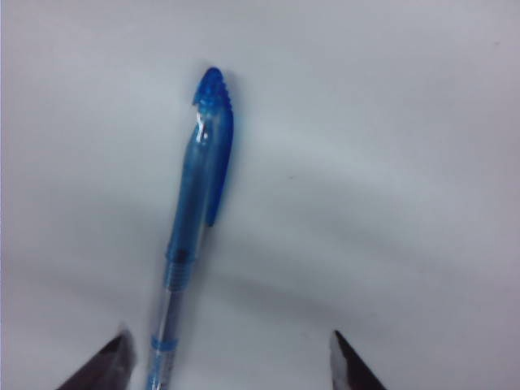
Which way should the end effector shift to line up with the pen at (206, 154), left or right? Left.
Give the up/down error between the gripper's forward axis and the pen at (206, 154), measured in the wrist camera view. 2.7 centimetres up.
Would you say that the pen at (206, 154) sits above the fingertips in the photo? Yes.
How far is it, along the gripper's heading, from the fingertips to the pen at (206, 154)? 5.3 centimetres.
